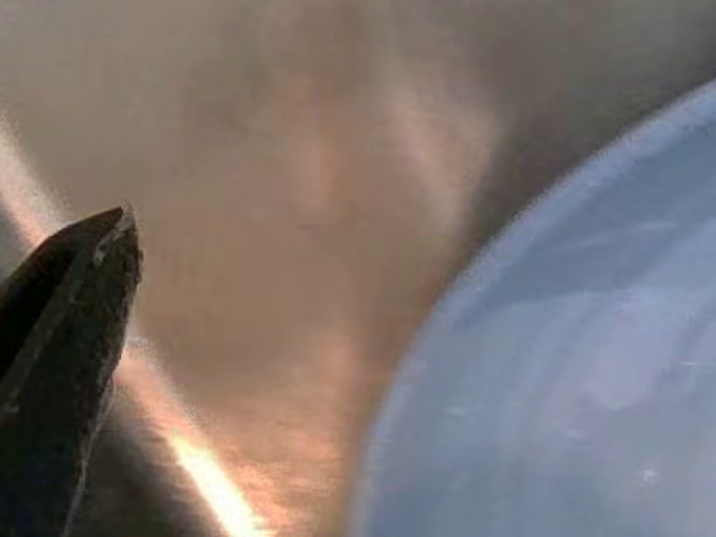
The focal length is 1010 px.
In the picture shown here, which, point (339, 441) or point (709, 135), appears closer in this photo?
point (709, 135)

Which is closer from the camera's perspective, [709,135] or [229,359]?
[709,135]

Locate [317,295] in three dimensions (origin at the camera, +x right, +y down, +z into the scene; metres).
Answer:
(-0.005, 0.004, 0.138)

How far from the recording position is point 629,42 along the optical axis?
10.7cm

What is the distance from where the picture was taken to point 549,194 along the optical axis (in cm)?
11.7

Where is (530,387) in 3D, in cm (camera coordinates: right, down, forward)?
(2.3, 1.6, 13.2)

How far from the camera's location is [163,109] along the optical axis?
13.0cm

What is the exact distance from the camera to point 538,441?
5.42 inches

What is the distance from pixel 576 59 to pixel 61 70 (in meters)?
0.064

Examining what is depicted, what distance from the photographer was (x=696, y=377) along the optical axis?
12.8 cm

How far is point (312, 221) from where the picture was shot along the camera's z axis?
13.2 centimetres

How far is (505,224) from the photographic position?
0.407 ft

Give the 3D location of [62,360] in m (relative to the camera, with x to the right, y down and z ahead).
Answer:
(-0.029, 0.009, 0.101)

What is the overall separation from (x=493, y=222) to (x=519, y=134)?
1.3cm

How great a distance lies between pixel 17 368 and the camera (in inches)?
3.69

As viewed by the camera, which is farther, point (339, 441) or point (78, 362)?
point (339, 441)

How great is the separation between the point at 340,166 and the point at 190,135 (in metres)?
0.020

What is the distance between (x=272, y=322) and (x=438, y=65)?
0.046 metres

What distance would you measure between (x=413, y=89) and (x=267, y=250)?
32 millimetres

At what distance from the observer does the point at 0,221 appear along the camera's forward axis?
14.2cm
